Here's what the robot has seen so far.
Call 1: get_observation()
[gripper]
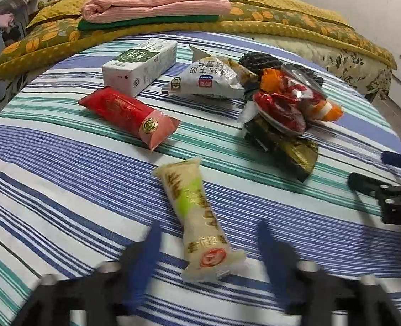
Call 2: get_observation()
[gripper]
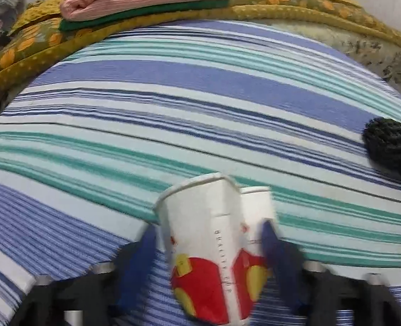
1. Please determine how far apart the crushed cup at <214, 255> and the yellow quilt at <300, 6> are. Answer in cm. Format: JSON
{"result_cm": 62.5}
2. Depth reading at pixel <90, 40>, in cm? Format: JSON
{"result_cm": 29.7}
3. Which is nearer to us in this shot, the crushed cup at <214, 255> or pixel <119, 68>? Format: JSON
{"result": "crushed cup at <214, 255>"}
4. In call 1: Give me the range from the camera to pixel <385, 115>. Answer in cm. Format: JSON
{"result_cm": 128.5}
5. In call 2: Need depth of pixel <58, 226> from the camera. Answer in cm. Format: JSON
{"result_cm": 12.4}
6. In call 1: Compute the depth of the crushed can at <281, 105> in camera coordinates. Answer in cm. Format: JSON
{"result_cm": 16.2}
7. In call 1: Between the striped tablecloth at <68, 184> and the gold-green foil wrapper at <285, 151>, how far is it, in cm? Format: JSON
{"result_cm": 19.4}
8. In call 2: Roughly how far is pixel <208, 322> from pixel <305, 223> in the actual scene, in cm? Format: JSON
{"result_cm": 8.8}
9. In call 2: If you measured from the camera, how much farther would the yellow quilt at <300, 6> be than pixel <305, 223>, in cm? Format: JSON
{"result_cm": 29.7}
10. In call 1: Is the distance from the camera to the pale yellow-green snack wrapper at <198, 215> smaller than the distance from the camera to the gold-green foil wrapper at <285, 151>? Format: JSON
{"result": true}
